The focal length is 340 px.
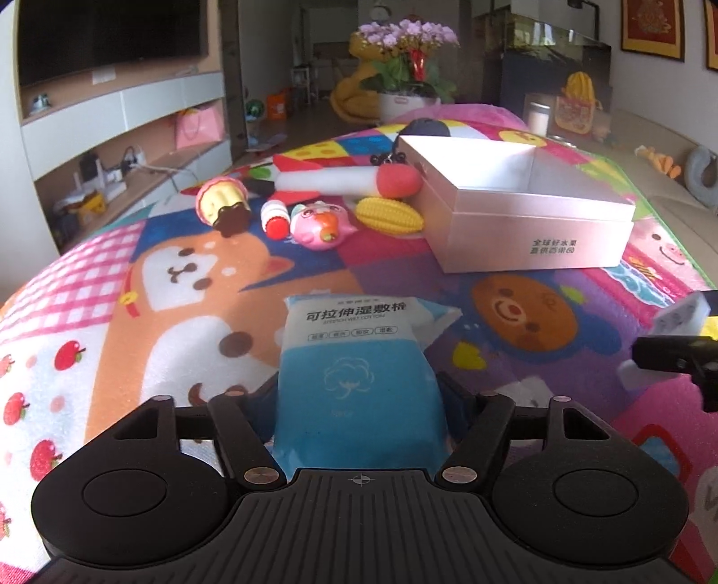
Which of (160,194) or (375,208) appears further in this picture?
(160,194)

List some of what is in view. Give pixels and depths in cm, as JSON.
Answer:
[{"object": "blue cotton pack", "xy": [354, 386], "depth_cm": 11.4}, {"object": "toy rocket", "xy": [345, 180], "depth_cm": 30.7}]

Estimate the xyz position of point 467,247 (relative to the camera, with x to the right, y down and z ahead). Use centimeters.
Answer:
(8.0, -3.6, 23.9)

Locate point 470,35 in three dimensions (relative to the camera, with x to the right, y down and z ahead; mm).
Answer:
(1645, -3888, 3671)

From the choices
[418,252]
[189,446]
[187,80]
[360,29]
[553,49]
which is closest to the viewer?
[189,446]

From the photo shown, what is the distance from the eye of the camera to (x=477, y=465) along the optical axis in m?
0.063

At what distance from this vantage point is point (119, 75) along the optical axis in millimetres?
1035

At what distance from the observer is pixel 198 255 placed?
0.283 metres

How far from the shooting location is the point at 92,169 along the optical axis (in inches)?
45.31

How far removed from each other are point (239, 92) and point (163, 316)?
106.32 inches

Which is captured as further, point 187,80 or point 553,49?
point 553,49

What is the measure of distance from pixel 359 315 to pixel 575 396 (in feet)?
0.450

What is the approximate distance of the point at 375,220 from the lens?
0.297m

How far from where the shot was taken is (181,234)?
0.317 m

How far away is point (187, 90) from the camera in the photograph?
1.479 meters

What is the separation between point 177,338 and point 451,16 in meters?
5.982

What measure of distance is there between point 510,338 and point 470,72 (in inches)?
164.37

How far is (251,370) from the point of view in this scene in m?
0.183
